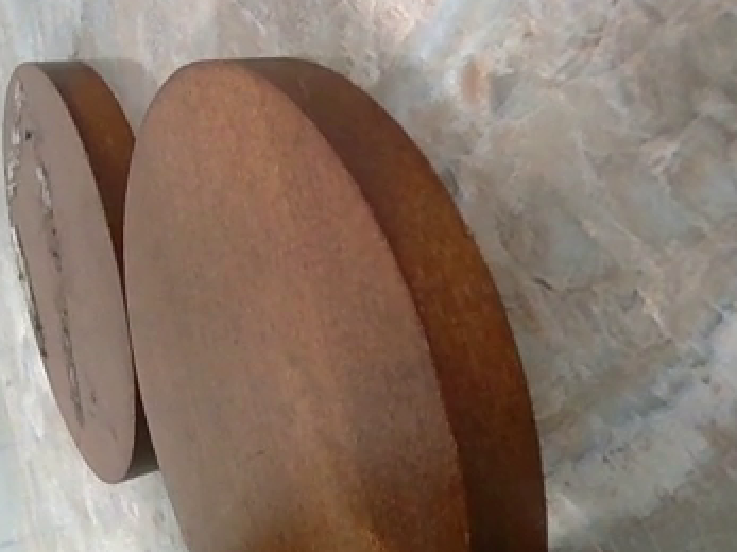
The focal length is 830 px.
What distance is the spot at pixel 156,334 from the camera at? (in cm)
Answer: About 16 cm from the camera.
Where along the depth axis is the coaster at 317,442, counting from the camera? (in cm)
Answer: Close to 11 cm.
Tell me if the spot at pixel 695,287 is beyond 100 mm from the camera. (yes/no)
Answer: no
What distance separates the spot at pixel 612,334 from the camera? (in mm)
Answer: 79 mm or so.
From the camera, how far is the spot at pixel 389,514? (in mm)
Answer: The camera is 98 mm from the spot at pixel 389,514.
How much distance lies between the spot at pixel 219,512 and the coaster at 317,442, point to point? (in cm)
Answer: Around 5 cm, point to point.
